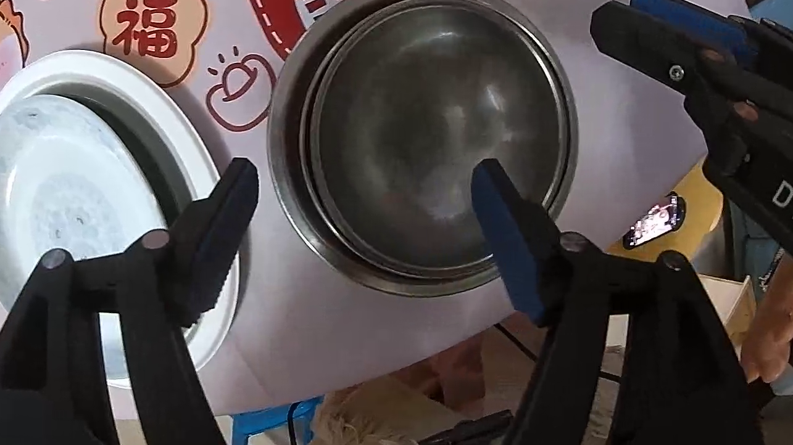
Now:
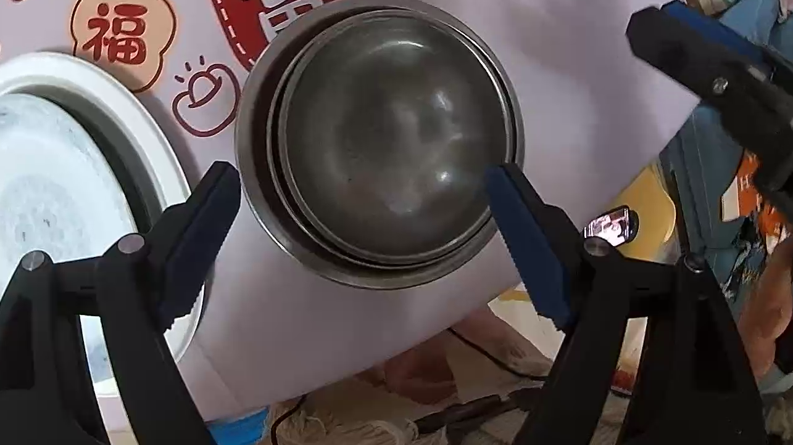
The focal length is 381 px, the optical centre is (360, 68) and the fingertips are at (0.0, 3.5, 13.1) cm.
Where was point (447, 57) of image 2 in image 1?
[497, 48]
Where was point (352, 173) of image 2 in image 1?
[392, 176]
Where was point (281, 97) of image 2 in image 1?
[315, 93]
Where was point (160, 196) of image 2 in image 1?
[193, 192]
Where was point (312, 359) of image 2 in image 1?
[345, 358]
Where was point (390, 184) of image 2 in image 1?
[433, 190]
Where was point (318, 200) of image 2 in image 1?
[352, 205]
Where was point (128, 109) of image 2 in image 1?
[158, 105]
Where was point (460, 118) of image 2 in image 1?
[512, 116]
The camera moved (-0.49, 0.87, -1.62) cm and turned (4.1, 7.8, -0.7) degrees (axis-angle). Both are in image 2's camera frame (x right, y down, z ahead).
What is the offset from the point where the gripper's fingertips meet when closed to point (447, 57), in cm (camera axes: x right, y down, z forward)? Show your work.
In image 1: (497, 48)
Lens distortion: small
Without the rotation = (497, 48) rotated by (-4.1, -7.8, 0.7) degrees = (441, 77)
Shift in y = 77 - 57 = 20 px
Pixels from centre = 77 - 68 = 9 px
Depth = (focal length * move down - pixels from centre * move ahead) / shift = (381 * 0.87 - 9 * (-1.62)) / 20 = (331.47 - (-14.58)) / 20 = 346.05 / 20 = 17.3 cm
Right of the camera = (x - centre x) * depth / focal length = (447 - 360) * 17.3 / 381 = 4.0 cm
Down from the camera = (y - centre y) * depth / focal length = (57 - 68) * 17.3 / 381 = -0.5 cm
Offset = (right, down, depth) - fingertips = (4.0, -0.5, 17.3) - (0.0, 3.5, 13.1) = (4.0, -4.0, 4.2) cm
Is that point where the fingertips would close? no
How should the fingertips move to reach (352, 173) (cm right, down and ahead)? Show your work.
In image 1: (392, 176)
Lens distortion: small
Without the rotation = (392, 176) rotated by (-4.1, -7.8, 0.7) degrees = (339, 206)
Shift in y = 206 - 173 = 33 px
Pixels from centre = 206 - 68 = 138 px
Depth = (focal length * move down - pixels from centre * move ahead) / shift = (381 * 0.87 - 138 * (-1.62)) / 33 = (331.47 - (-223.56)) / 33 = 555.03 / 33 = 16.8 cm
Right of the camera ~ -0.4 cm
Down from the camera ~ 4.8 cm
Offset = (right, down, depth) - fingertips = (-0.4, 4.8, 16.8) - (0.0, 3.5, 13.1) = (-0.4, 1.3, 3.7) cm
Is that point where the fingertips would close? no
